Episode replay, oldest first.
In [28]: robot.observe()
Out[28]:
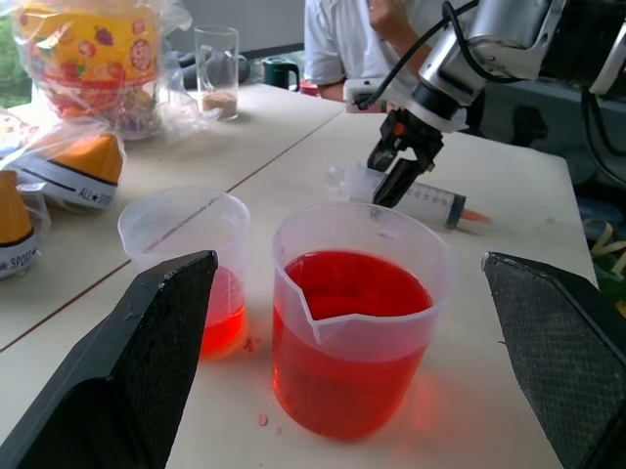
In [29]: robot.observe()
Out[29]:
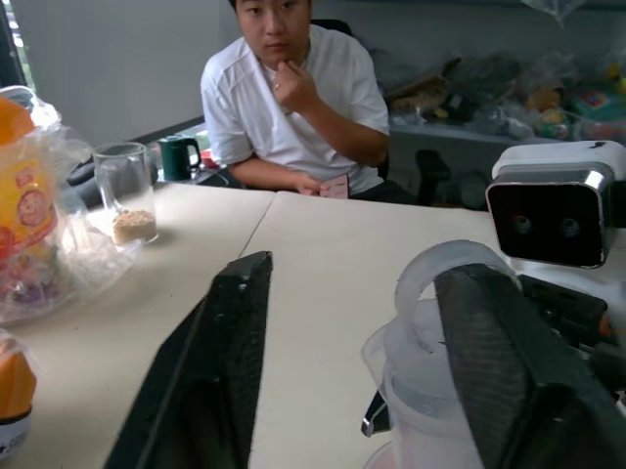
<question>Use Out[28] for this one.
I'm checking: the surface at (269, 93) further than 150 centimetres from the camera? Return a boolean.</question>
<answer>False</answer>
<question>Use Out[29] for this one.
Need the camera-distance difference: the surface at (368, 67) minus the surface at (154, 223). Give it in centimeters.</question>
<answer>40.0 centimetres</answer>
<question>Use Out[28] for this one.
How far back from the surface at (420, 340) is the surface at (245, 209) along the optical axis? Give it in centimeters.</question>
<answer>5.7 centimetres</answer>
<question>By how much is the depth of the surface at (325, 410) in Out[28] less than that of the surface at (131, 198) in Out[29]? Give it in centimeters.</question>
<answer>31.1 centimetres</answer>
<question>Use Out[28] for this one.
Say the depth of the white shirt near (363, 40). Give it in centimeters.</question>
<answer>95.6 centimetres</answer>
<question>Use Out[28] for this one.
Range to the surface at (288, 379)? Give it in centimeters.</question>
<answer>20.5 centimetres</answer>
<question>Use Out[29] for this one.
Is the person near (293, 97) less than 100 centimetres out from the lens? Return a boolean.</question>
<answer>True</answer>
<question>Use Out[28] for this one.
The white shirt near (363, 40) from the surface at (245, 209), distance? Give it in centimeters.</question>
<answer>87.4 centimetres</answer>
